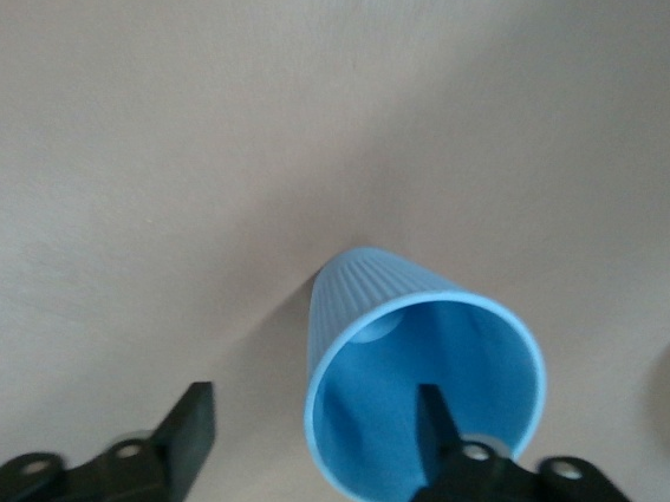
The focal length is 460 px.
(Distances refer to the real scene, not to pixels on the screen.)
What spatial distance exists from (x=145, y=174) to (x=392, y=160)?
0.121 meters

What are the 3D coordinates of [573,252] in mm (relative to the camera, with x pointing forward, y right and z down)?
(266, 140, 1)

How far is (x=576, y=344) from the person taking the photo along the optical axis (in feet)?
0.930

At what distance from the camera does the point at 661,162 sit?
0.259m

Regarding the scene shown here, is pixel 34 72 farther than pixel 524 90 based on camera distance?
No

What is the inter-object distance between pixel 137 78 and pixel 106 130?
2.8 centimetres

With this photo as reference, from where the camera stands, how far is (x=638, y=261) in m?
0.275

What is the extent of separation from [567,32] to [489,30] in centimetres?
4.3

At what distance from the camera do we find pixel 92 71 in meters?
0.203

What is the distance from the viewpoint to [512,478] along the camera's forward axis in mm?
107

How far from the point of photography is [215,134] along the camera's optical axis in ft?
0.716

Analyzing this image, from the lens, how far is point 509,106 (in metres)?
0.237

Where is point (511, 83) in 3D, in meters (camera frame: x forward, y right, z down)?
(0.234, 0.091, -0.087)

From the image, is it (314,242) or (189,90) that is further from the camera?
(314,242)

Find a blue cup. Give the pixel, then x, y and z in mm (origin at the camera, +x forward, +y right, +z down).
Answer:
[377,402], at (213, 20, 70)

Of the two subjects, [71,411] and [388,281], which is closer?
[388,281]

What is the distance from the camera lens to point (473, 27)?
22.4 cm

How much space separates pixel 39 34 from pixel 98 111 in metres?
0.037
